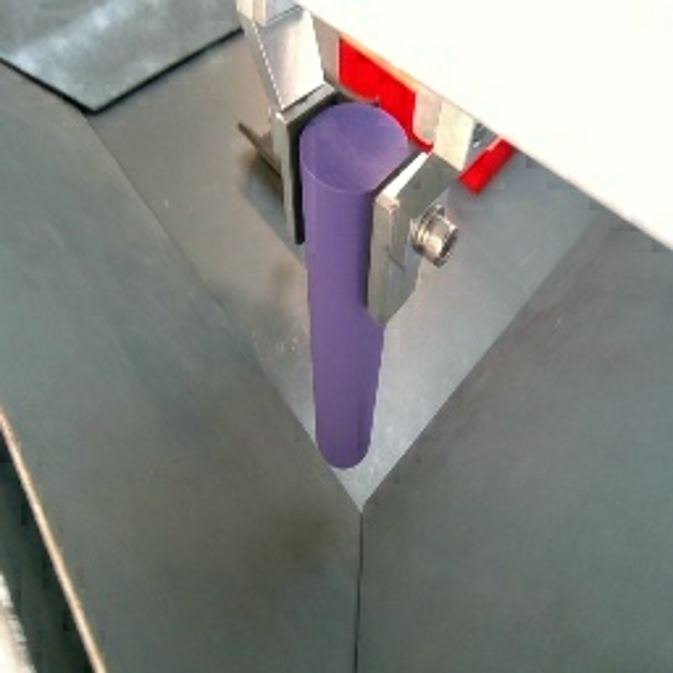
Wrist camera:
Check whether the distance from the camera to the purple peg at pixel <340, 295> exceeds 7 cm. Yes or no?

Yes

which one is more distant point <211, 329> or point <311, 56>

Probably point <211, 329>.

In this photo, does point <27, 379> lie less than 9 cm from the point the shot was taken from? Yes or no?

No

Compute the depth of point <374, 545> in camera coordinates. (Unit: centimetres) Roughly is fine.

Roughly 29 cm.

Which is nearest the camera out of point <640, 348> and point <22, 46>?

Point <640, 348> is closer to the camera.

